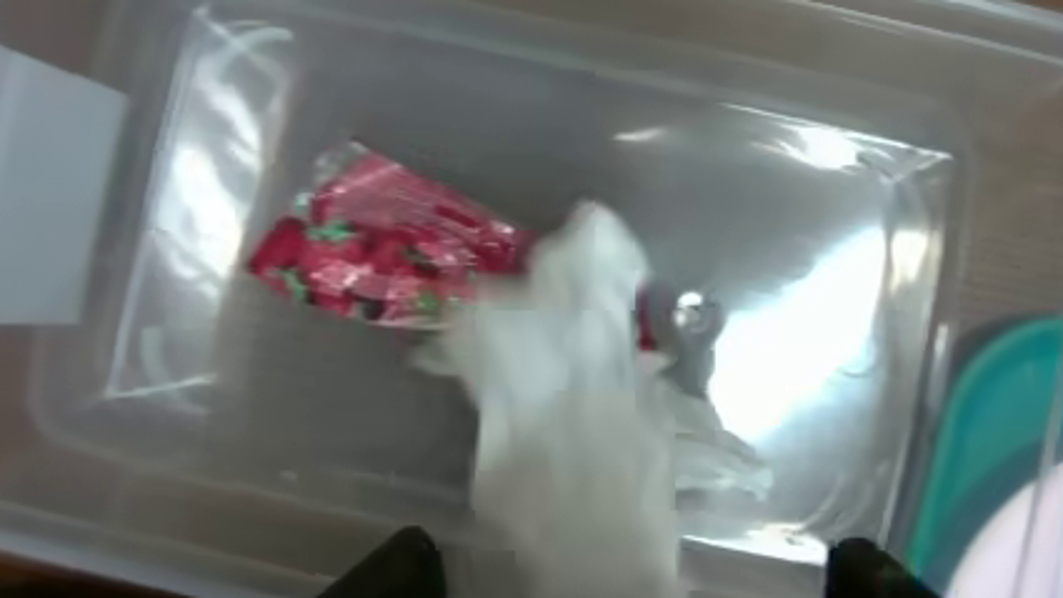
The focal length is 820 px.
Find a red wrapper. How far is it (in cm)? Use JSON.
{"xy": [376, 248], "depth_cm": 25.3}
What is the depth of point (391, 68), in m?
0.303
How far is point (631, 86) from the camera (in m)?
0.302
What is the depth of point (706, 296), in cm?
30.0
